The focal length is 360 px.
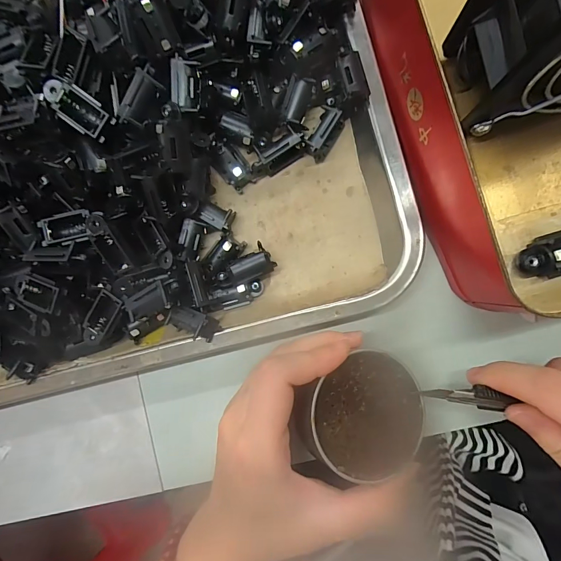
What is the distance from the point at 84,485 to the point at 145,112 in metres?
0.237

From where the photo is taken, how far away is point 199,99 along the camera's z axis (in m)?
0.201

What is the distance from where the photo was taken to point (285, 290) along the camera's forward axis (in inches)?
8.88

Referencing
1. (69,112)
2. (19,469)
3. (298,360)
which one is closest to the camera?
(298,360)

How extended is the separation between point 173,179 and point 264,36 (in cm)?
9.7

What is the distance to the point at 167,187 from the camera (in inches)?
7.73

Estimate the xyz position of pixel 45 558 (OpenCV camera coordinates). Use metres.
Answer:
(-0.804, 0.950, 1.229)

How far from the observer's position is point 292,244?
0.228m

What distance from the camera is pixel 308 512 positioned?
0.175 meters

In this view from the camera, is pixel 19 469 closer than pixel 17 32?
No

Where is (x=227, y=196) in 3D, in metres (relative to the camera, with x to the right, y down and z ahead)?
(-0.034, -0.054, 0.232)

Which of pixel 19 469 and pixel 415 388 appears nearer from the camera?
pixel 415 388

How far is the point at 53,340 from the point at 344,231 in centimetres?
18.8

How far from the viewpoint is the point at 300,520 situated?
17.4cm

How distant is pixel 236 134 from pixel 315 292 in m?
0.106

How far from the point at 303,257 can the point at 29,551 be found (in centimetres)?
156.0

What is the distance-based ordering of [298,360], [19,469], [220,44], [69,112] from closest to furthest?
[298,360] < [69,112] < [220,44] < [19,469]

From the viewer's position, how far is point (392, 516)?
18.1cm

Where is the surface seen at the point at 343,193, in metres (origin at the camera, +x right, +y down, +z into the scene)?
(0.040, -0.055, 0.228)

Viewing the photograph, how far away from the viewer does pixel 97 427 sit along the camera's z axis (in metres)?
0.238

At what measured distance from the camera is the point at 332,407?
0.177 meters

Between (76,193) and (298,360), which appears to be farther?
(76,193)

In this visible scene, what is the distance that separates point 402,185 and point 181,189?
4.93 inches
